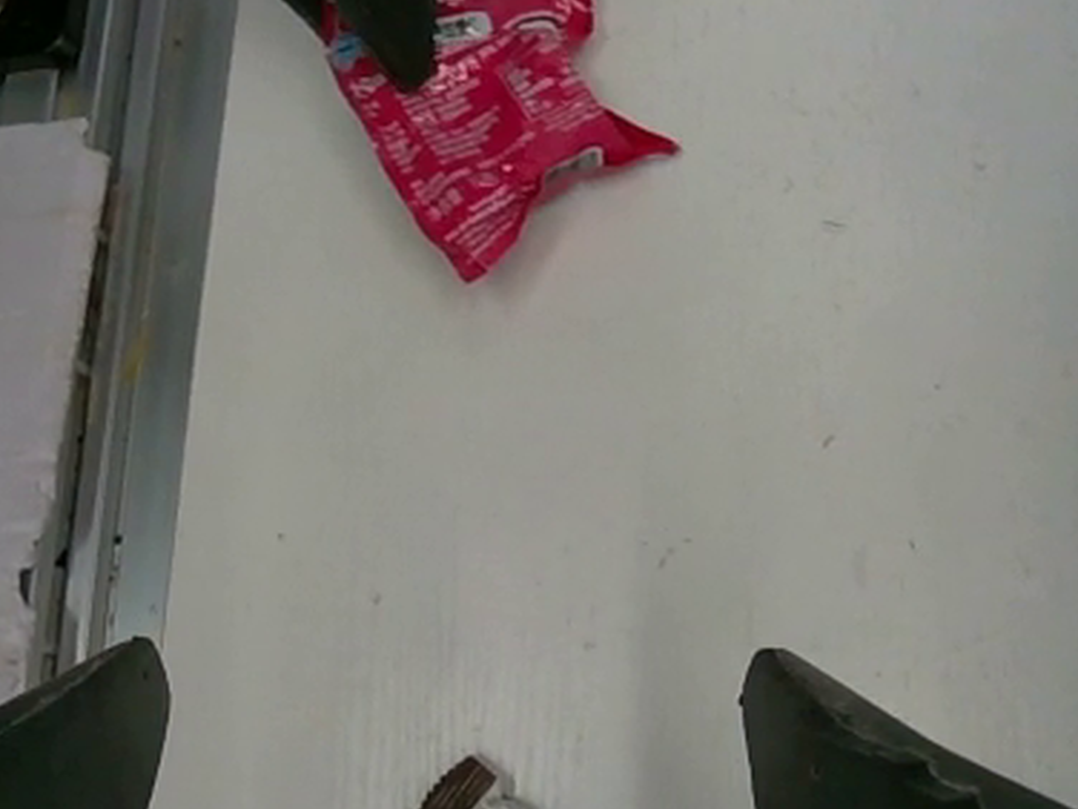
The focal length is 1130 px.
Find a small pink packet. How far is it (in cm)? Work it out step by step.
Location: (508, 124)
Edge pixels: (382, 160), (572, 60)
Span in the image = √((572 − 382)² + (160 − 60)²) = 215 px
Physical span ≈ 6.7 cm
Distance = focal length × physical span / span in the image = 1130 × 6.7 / 215 = 35.2 cm
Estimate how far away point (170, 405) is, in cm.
37.3
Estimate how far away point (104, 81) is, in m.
0.403
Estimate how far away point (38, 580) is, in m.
0.362
